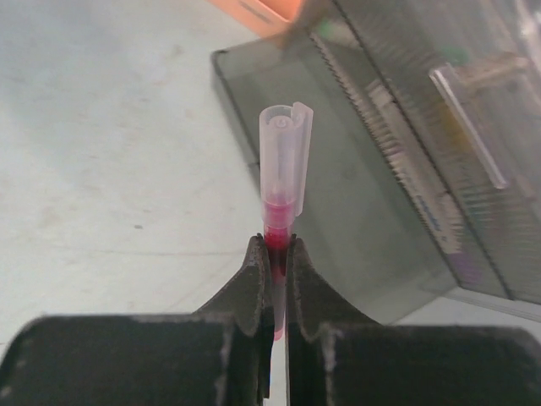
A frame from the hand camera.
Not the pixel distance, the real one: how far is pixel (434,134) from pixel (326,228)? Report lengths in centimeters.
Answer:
It's about 13.7 cm.
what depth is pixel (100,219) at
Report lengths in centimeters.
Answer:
I'd estimate 29.5 cm.
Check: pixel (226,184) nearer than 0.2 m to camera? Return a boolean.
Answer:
false
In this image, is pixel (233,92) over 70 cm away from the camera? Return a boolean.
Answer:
false
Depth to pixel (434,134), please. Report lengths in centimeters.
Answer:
Somewhere near 21.1 cm.
